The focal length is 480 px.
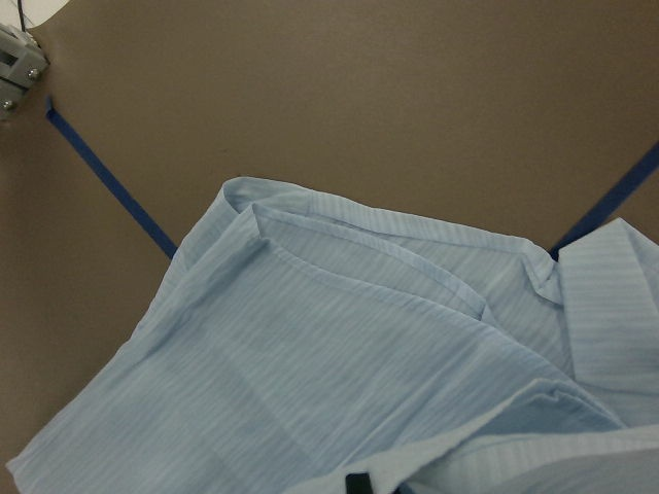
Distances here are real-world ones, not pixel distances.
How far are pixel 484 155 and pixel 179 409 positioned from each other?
0.26m

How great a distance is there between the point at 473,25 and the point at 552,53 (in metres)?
0.05

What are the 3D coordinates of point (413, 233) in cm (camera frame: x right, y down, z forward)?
(5.1, -0.8, 29.6)

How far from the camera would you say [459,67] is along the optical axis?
296 millimetres

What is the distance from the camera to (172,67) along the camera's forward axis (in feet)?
1.15

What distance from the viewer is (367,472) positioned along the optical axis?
158mm

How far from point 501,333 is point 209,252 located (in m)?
0.20

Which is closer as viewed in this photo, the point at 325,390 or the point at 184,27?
the point at 325,390

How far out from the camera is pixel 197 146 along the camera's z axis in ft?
1.12

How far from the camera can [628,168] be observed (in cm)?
26.8

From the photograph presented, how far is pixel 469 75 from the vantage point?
294 millimetres

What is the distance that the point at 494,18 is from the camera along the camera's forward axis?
0.946ft

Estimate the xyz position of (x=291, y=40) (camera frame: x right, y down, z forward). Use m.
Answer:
(-0.027, -0.142, 0.330)

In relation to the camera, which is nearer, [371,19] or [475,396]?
[475,396]

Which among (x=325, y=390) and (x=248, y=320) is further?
(x=248, y=320)

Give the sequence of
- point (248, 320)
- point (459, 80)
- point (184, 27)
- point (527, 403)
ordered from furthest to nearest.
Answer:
point (184, 27), point (248, 320), point (459, 80), point (527, 403)

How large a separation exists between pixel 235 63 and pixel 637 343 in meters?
0.31

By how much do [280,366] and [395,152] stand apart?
0.16m

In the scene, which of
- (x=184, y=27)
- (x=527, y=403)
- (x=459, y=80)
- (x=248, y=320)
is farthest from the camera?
(x=184, y=27)

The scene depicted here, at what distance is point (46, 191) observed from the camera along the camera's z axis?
0.37 meters

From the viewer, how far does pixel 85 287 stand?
0.36m

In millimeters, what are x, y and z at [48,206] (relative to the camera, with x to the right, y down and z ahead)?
(-221, -31, 373)

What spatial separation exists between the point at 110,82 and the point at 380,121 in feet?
0.70
